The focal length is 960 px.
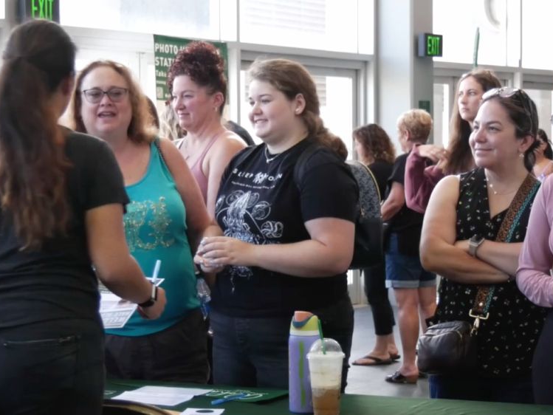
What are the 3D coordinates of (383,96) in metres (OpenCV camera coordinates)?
(0.99, -1.02, 8.84)

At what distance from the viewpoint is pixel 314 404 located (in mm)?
2041

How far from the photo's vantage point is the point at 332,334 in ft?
8.57

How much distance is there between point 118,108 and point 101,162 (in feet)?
3.30

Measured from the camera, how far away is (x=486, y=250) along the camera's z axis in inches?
100

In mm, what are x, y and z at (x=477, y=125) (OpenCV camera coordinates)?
(560, -228, 2665)

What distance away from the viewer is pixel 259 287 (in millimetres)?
2612

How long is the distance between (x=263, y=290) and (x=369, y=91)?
6.46 meters

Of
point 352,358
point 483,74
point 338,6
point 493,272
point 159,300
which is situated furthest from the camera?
point 338,6

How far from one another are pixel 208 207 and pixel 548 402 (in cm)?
128

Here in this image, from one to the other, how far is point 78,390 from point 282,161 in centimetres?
112

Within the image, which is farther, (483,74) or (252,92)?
(483,74)

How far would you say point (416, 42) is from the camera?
8694mm

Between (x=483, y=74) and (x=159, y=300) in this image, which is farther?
(x=483, y=74)

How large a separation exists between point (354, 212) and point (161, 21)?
4.88 m

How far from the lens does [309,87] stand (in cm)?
273

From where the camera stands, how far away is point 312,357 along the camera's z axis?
6.64 feet

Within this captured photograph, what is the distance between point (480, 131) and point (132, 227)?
0.99 metres

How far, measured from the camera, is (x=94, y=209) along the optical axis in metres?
1.77

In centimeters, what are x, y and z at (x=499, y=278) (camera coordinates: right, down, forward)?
(60, 19, 256)

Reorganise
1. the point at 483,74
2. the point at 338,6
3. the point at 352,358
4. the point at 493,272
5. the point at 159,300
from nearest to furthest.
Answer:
the point at 159,300, the point at 493,272, the point at 483,74, the point at 352,358, the point at 338,6

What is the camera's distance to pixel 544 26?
1076 cm

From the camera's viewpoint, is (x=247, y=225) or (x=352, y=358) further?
(x=352, y=358)
